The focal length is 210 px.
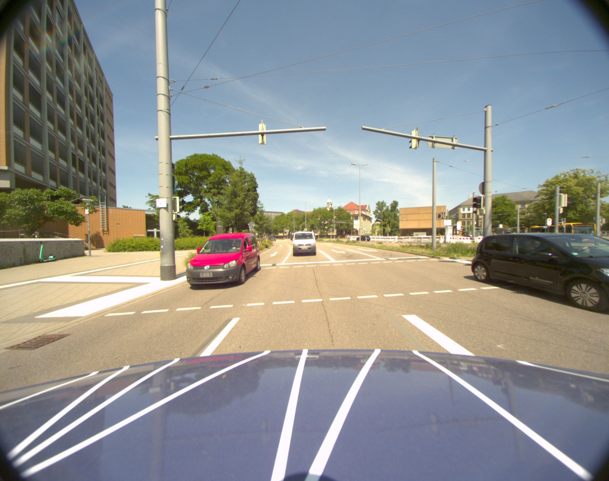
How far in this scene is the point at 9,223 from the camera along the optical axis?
1766 centimetres

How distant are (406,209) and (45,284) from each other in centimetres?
5257

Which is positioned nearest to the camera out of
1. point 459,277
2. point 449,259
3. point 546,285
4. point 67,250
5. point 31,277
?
point 546,285

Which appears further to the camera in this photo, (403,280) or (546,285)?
(403,280)

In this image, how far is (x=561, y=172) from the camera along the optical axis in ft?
214

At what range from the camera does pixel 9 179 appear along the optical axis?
19342mm

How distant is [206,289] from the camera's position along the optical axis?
664cm

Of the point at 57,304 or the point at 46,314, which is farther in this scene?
the point at 57,304

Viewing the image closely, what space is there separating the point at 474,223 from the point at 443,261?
77.8ft

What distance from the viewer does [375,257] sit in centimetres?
1469

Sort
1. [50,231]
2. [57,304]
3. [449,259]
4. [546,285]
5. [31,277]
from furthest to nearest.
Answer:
1. [50,231]
2. [449,259]
3. [31,277]
4. [57,304]
5. [546,285]

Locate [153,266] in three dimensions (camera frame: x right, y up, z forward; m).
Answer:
(-8.44, -1.32, 11.85)

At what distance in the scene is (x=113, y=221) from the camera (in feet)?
86.2

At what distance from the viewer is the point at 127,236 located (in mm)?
27153

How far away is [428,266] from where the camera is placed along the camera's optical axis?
34.5ft

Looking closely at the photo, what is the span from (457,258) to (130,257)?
869 inches

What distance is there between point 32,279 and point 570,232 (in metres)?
55.9

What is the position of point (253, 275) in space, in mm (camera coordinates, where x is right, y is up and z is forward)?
(-2328, -1456, 9530)

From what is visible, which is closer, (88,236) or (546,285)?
(546,285)

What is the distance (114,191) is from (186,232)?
84.7ft

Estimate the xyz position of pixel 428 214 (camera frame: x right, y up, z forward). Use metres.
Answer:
(26.64, 6.27, 46.50)

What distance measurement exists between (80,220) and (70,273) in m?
16.8

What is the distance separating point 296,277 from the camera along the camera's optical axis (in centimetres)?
880
